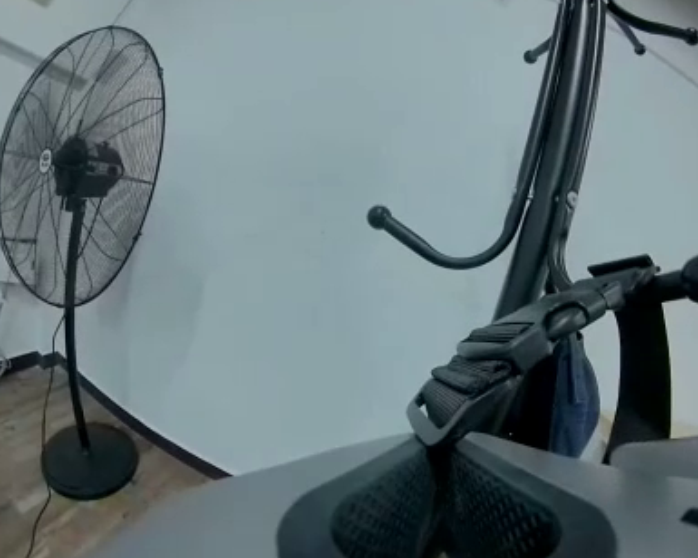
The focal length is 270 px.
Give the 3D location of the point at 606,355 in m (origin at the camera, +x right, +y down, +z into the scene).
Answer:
(0.822, 0.250, 0.612)

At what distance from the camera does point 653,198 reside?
54.5cm

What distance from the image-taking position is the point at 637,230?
1.875ft

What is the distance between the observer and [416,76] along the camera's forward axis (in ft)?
2.483

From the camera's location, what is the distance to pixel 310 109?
2.794 ft

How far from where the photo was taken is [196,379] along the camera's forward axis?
101.5cm

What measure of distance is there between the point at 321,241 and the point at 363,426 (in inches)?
23.85

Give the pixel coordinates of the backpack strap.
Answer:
[501, 355]

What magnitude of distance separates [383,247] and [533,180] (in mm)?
624

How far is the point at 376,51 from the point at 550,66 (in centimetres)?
84.6

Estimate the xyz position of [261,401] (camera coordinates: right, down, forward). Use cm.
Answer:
(-32.1, 41.7, 93.8)

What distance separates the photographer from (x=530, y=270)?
0.557 ft

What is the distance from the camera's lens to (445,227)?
2.449 feet

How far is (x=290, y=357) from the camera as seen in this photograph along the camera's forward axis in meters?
0.895

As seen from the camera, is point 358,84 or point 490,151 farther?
point 358,84

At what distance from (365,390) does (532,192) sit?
0.786 meters

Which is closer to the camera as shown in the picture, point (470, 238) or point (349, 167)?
point (470, 238)
